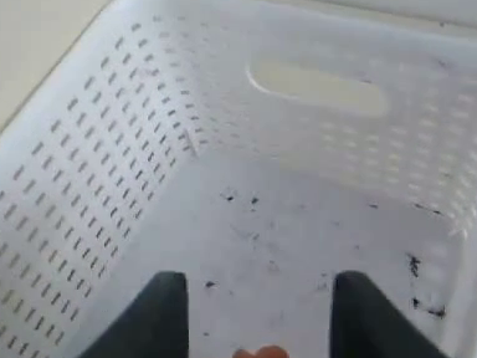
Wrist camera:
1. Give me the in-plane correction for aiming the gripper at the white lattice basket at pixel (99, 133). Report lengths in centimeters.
left by 5.7, up by 0.1
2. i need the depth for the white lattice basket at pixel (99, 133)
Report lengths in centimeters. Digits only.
22.1
